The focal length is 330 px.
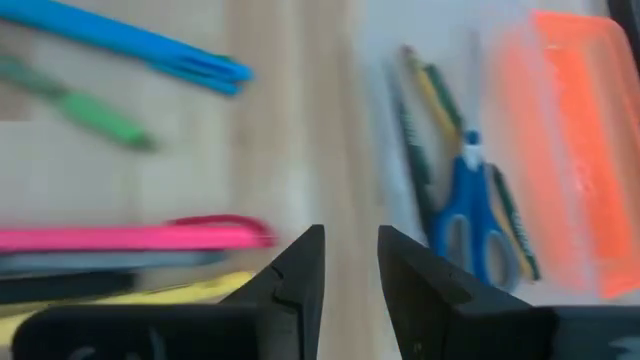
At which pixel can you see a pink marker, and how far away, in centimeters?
(131, 238), 14.7 centimeters

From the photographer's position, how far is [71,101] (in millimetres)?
146

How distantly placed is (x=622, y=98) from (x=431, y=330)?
14.41 inches

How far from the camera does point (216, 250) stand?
163mm

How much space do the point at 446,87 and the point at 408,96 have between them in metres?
0.032

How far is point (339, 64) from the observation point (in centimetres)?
21.3

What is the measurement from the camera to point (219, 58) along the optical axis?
6.77 inches

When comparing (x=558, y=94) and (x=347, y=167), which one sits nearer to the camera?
(x=347, y=167)

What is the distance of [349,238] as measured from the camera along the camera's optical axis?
195 millimetres

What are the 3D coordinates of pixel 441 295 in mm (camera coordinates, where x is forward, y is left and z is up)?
(63, -23, -22)

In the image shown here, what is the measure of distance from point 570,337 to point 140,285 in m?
0.162

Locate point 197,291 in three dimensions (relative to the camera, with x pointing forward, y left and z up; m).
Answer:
(0.155, 0.059, -0.052)

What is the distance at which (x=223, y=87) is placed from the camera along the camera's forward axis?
0.578 ft

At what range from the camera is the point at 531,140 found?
0.782 ft

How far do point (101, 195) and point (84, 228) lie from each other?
0.017 metres

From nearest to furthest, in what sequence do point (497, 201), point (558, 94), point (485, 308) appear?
point (485, 308) < point (497, 201) < point (558, 94)

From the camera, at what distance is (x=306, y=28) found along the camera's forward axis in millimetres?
208

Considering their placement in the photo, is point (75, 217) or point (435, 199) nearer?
point (75, 217)
